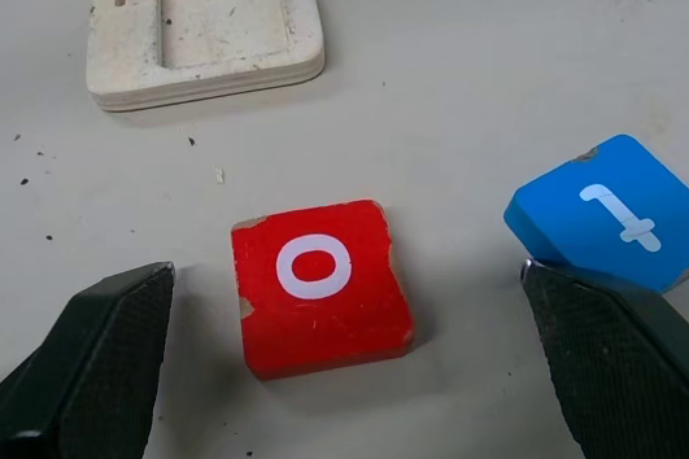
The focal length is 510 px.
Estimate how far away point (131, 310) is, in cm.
7.9
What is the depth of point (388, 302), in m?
0.101
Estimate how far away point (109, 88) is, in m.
0.136
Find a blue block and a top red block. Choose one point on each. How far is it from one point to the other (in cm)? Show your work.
Blue block: pixel (610, 213), depth ≈ 10.7 cm
Top red block: pixel (322, 298), depth ≈ 10.1 cm
Offset across the image ≈ 6.3 cm
Depth offset = 10.7 - 10.1 = 0.6 cm
Straight-line distance = sqrt(offset across the image^2 + depth offset^2) = sqrt(6.3^2 + 0.6^2) = 6.3 cm
